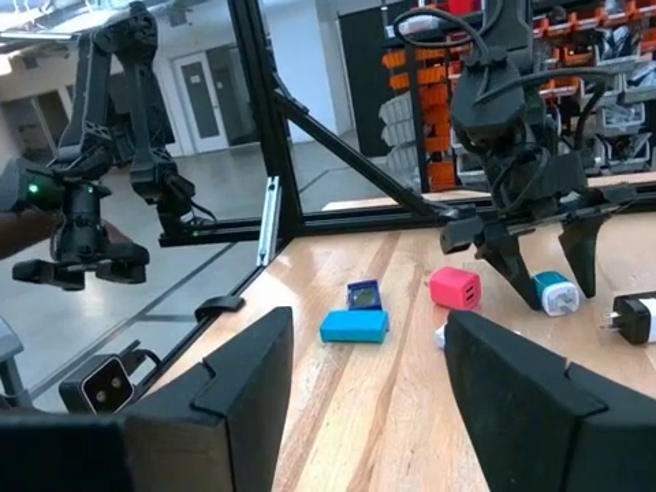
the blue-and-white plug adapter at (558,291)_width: 0.033 meters
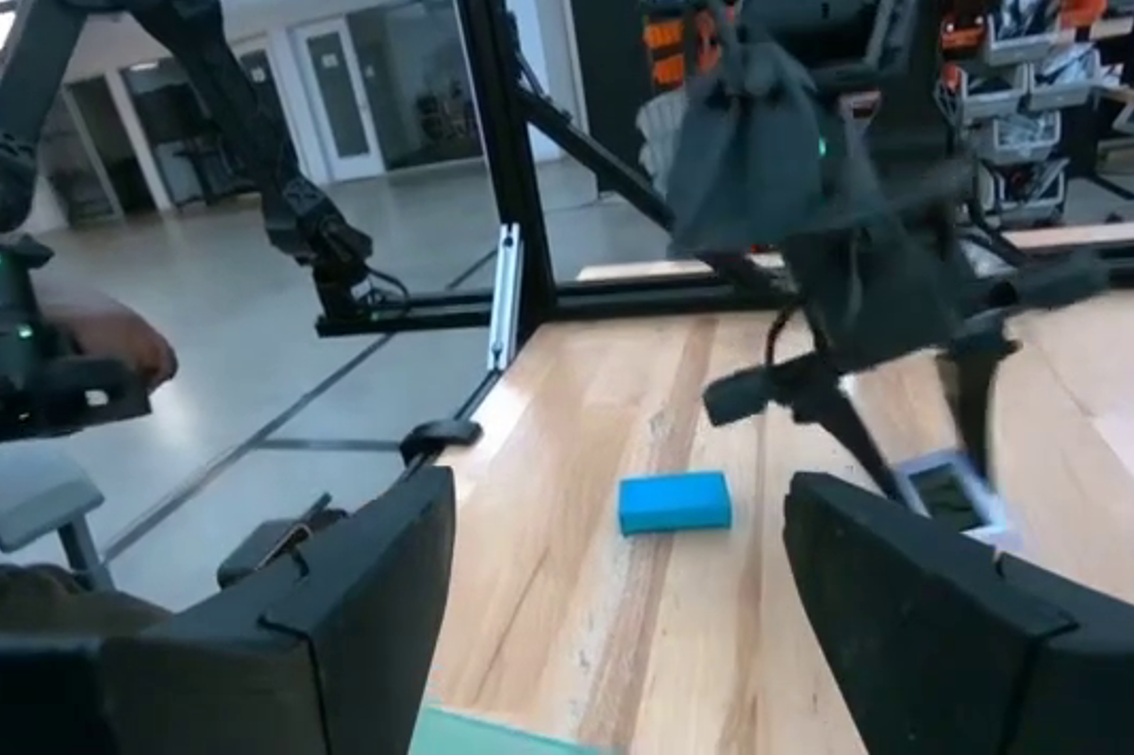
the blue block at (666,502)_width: 0.032 meters
